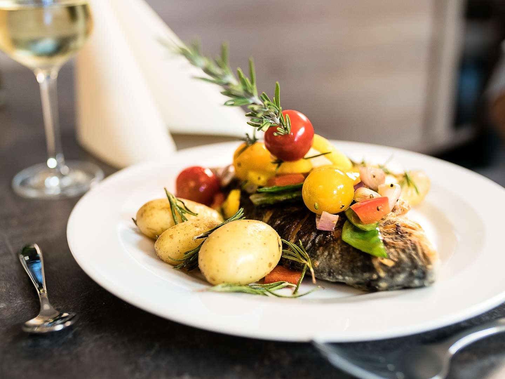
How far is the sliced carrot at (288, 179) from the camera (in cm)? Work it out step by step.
Opposite edges: (267, 182), (305, 178)
True size ≈ 2.3 cm
Apparent size = √((305 - 267)² + (182 - 178)²) = 38 px
Focal length ≈ 670 px
Depth = focal length × true size / apparent size = 670 × 2.3 / 38 = 40.6 cm
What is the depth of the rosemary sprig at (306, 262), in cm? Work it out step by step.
Opposite edges: (281, 239), (297, 293)
True size ≈ 3.0 cm
Apparent size = √((297 - 281)² + (293 - 239)²) = 56 px
Depth = focal length × true size / apparent size = 670 × 3.0 / 56 = 35.9 cm
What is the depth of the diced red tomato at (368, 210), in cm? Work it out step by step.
Opposite edges: (350, 208), (388, 199)
True size ≈ 2.1 cm
Apparent size = √((388 - 350)² + (208 - 199)²) = 39 px
Depth = focal length × true size / apparent size = 670 × 2.1 / 39 = 36.1 cm
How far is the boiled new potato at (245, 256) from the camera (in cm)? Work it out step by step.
Opposite edges: (198, 252), (281, 252)
True size ≈ 4.2 cm
Apparent size = 281 - 198 = 83 px
Depth = focal length × true size / apparent size = 670 × 4.2 / 83 = 33.9 cm
